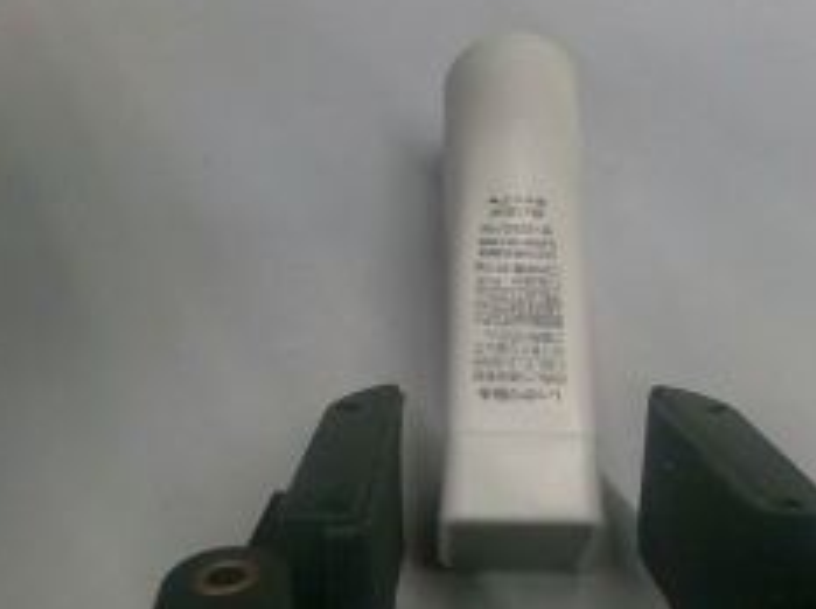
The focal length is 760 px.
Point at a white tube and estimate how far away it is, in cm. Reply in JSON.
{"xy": [520, 488], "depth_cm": 8.0}
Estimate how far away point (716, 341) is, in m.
0.128
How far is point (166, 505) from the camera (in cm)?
11.1
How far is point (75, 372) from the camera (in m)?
0.122
